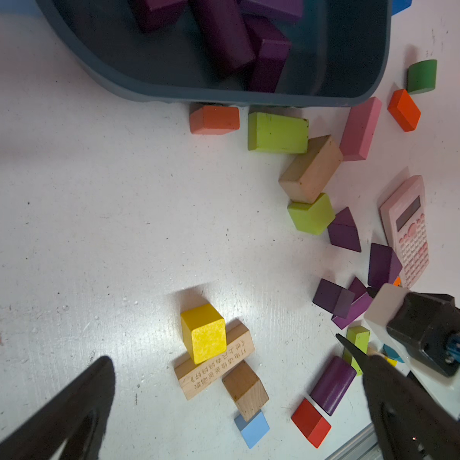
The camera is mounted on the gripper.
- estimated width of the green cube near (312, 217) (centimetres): 3.9
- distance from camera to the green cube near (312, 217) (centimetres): 24.6
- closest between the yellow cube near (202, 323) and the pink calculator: yellow cube
